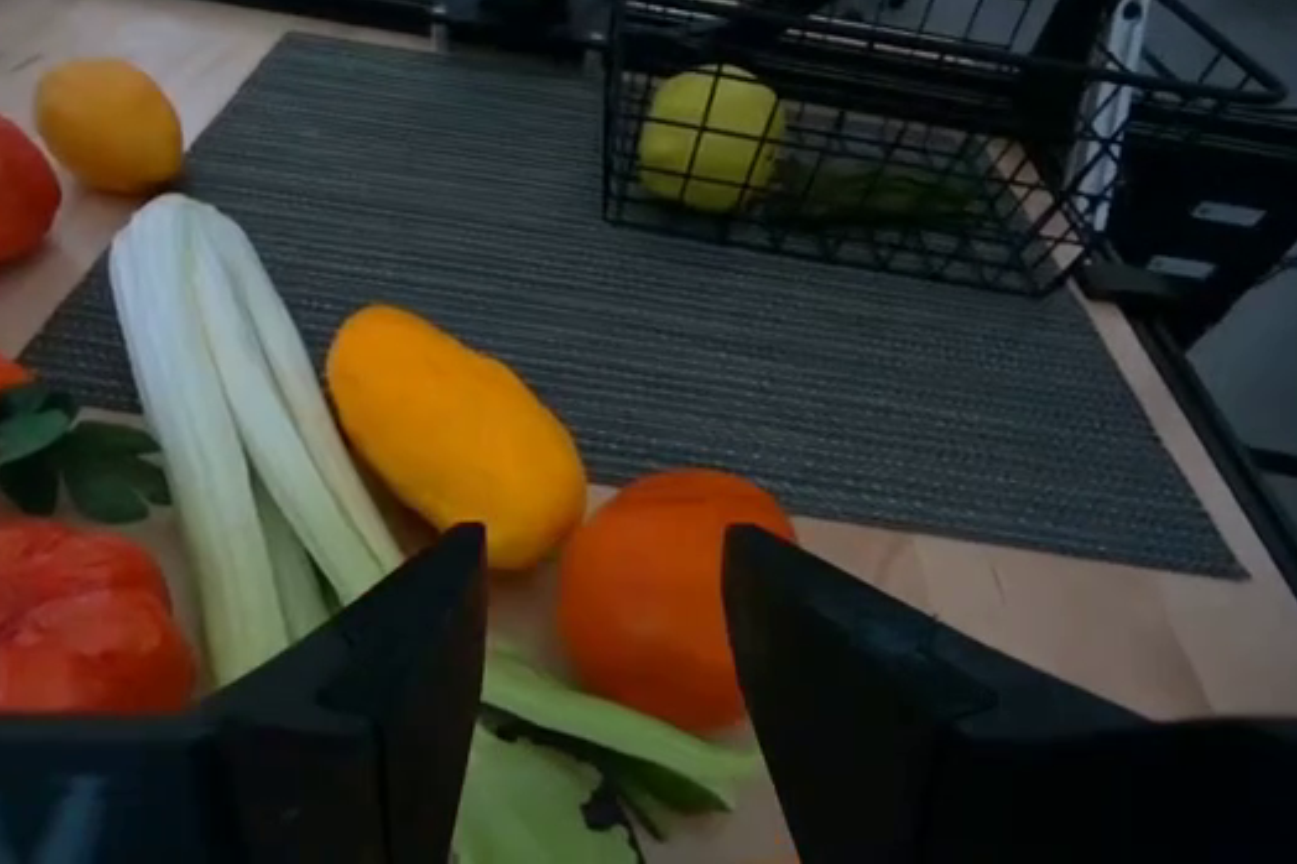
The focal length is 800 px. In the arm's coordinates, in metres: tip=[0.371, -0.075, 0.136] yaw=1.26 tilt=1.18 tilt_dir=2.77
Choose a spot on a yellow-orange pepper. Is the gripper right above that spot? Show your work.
Yellow-orange pepper: pixel (456, 436)
Spot straight below the gripper: (523, 849)
Error right in the image ≈ -0.025 m
Error up in the image ≈ 0.117 m
Image right, in the arm's axes = (cos(yaw), sin(yaw)) = (cos(1.26), sin(1.26)) = (0.306, 0.952)
Image up, in the arm's axes = (-sin(yaw), cos(yaw)) = (-0.952, 0.306)
Move = error right × image right + error up × image up = -0.025 × (0.306, 0.952) + 0.117 × (-0.952, 0.306) = (-0.119, 0.012) m
Goal = tip + move = (0.371, -0.075) + (-0.119, 0.012) = (0.252, -0.063) m
Distance to move = √((-0.119)² + 0.012²) = 0.120 m
Lined up (within 0.02 m)? 0.120 ≥ 0.02, so no
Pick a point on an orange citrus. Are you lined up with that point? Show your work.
Orange citrus: pixel (681, 590)
Spot straight below the gripper: (523, 849)
Error right in the image ≈ 0.036 m
Error up in the image ≈ 0.055 m
Image right, in the arm's axes = (cos(yaw), sin(yaw)) = (cos(1.26), sin(1.26)) = (0.306, 0.952)
Image up, in the arm's axes = (-sin(yaw), cos(yaw)) = (-0.952, 0.306)
Move = error right × image right + error up × image up = 0.036 × (0.306, 0.952) + 0.055 × (-0.952, 0.306) = (-0.041, 0.051) m
Goal = tip + move = (0.371, -0.075) + (-0.041, 0.051) = (0.330, -0.024) m
Distance to move = √((-0.041)² + 0.051²) = 0.065 m
Lined up (within 0.02 m)? 0.065 ≥ 0.02, so no
